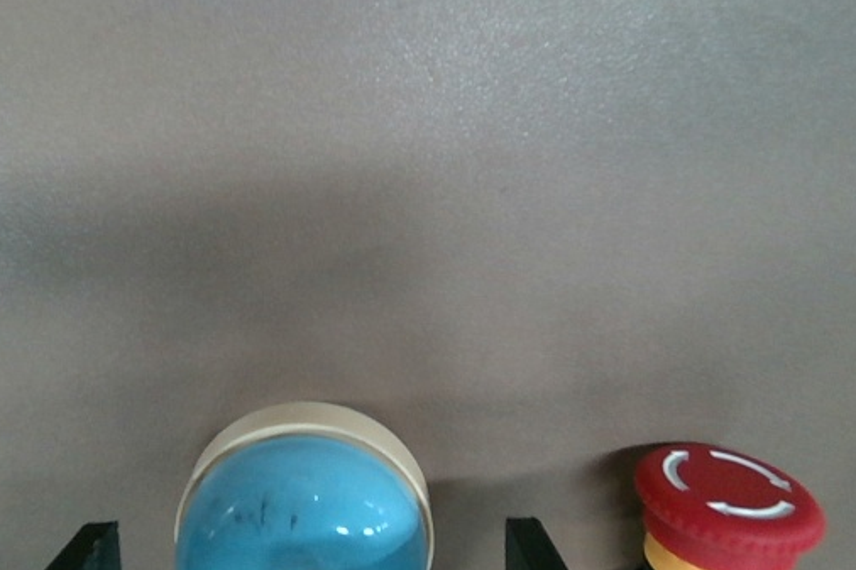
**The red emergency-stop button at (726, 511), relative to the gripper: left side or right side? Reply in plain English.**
Relative to the gripper, the red emergency-stop button at (726, 511) is on the right.

